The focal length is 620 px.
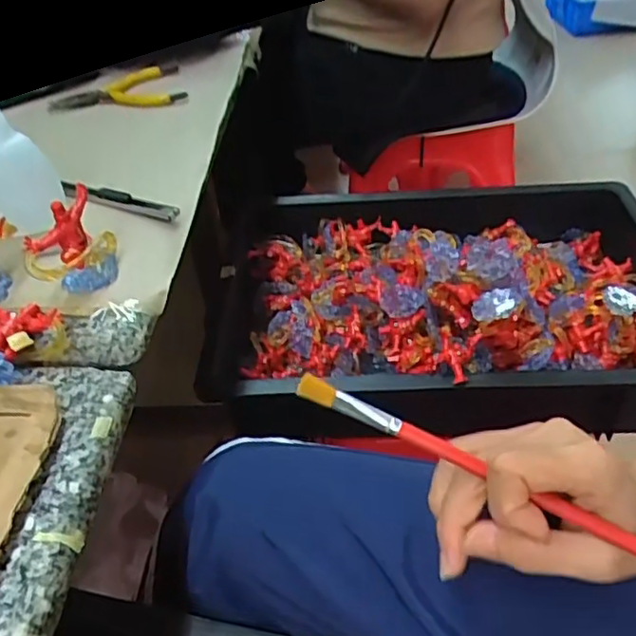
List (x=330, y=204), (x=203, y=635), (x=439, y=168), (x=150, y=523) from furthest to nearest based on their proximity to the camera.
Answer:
(x=439, y=168) > (x=150, y=523) > (x=330, y=204) > (x=203, y=635)

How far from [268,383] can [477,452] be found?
253mm

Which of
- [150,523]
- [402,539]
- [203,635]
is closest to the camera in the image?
[402,539]

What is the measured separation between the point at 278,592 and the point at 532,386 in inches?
10.57

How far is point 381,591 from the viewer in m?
0.325

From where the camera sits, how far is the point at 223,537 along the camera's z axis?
35.0 centimetres

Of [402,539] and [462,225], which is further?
[462,225]

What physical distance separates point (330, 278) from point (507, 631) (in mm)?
434

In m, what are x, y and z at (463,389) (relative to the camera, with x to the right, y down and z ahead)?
(0.118, 0.058, 0.502)

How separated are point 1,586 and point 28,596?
0.54 inches

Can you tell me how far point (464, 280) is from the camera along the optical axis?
1.807ft

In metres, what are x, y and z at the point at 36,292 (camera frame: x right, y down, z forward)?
(-0.164, -0.015, 0.361)

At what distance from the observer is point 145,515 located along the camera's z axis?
1061mm

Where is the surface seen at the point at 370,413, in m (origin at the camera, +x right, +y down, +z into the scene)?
(0.024, 0.044, 0.285)

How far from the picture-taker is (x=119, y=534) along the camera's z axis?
1.045 m

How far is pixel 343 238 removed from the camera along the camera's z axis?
28.81 inches

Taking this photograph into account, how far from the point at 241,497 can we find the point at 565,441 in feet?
0.598

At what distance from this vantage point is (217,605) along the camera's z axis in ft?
1.201

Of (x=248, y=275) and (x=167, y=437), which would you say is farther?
(x=167, y=437)

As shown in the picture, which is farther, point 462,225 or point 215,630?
point 462,225

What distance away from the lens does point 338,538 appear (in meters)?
0.331

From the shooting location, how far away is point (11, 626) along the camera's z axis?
0.747ft

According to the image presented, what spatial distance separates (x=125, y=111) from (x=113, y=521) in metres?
0.742
